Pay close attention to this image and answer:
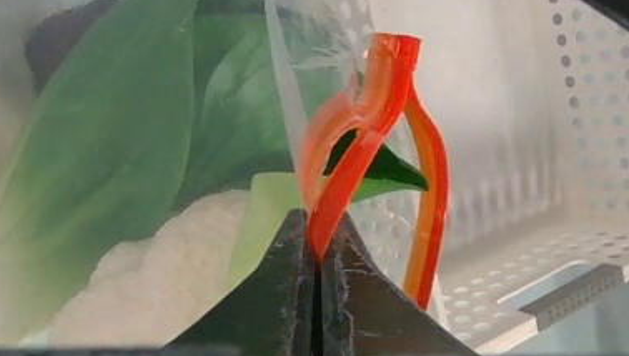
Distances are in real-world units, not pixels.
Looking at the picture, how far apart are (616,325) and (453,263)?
0.184 metres

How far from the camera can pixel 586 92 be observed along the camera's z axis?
483mm

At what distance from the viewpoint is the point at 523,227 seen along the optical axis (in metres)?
0.495

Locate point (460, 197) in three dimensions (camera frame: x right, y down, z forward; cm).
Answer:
(9.6, 1.2, 47.0)

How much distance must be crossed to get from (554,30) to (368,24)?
20.0 cm

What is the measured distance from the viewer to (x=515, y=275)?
44.9cm

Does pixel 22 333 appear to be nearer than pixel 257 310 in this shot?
No

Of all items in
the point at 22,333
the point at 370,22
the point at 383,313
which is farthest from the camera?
the point at 370,22

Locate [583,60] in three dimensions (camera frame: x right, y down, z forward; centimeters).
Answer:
(18.3, -8.0, 47.9)

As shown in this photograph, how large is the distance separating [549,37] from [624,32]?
0.182ft

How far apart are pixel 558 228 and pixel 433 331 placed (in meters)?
0.439

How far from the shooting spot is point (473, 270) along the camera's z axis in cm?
46.3

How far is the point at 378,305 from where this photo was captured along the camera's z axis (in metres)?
0.094

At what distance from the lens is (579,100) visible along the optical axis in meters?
0.489

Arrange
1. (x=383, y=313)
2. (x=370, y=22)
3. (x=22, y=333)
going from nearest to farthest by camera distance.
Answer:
(x=383, y=313) < (x=22, y=333) < (x=370, y=22)

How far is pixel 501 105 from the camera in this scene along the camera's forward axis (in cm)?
48.9

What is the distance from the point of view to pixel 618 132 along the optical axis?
469 mm

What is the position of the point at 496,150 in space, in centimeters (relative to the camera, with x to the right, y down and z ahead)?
(12.5, -1.9, 48.7)

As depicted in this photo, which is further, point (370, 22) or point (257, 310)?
point (370, 22)

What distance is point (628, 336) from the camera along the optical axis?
0.568 metres

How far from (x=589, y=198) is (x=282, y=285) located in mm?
442
